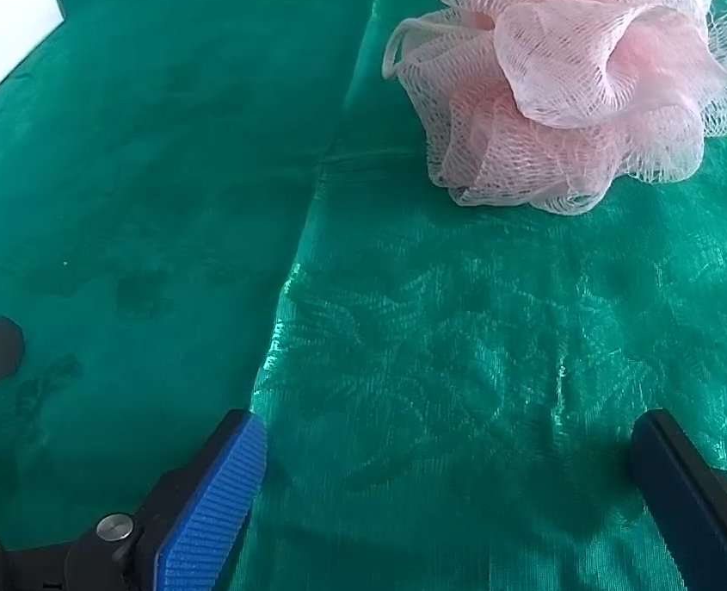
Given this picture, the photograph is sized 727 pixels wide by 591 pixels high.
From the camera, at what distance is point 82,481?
124 mm

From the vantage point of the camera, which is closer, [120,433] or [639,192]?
[120,433]

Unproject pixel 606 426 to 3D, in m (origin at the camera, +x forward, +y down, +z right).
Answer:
(0.113, 0.031, 0.056)

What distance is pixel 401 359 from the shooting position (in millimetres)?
133

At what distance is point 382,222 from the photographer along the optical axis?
0.161 m

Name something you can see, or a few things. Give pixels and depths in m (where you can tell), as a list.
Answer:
- pink mesh bath pouf (579, 74)
- green tablecloth (493, 358): 0.129 m

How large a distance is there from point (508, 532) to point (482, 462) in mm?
18

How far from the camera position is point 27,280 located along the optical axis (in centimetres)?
17.2

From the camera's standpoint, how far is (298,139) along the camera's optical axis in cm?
19.3

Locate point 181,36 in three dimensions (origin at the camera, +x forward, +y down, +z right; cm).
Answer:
(27.1, -14.6, -11.0)

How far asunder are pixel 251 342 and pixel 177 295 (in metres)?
0.032

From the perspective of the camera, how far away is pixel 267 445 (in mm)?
124

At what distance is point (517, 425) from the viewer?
0.118m

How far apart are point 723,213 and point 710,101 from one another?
1.69 inches

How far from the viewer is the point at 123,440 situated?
0.130 metres

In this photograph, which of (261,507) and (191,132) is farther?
(191,132)

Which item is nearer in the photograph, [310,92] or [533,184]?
[533,184]

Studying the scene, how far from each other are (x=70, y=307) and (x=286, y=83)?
128 mm
